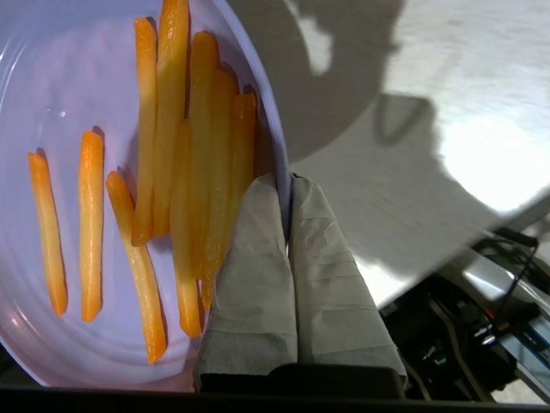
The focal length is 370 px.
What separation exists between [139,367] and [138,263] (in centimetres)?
5.4

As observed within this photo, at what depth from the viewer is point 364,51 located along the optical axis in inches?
8.89

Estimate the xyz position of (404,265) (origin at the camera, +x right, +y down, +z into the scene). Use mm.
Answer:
(85, 39, 250)

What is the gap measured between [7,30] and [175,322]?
15.9cm

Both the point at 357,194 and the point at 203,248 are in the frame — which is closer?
the point at 203,248

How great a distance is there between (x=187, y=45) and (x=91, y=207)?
0.280ft

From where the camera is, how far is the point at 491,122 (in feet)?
0.708

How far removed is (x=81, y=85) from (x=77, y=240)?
7.6cm

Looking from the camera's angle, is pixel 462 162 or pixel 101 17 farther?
pixel 462 162

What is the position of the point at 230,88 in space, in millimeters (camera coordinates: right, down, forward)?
(-17, -43, 134)

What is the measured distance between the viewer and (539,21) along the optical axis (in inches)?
7.81

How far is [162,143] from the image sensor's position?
14.0 cm

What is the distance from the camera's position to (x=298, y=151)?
0.253 m

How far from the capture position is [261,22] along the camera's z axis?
23.9cm

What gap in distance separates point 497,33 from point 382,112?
0.069 metres

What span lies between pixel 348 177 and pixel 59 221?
17.4 centimetres

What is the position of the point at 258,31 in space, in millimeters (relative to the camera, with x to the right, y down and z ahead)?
(-11, -114, 240)

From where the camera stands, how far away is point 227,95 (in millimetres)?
133

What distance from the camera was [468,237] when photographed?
0.233 m

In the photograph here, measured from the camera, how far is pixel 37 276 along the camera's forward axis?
18.9 centimetres

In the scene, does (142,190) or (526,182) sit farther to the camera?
(526,182)
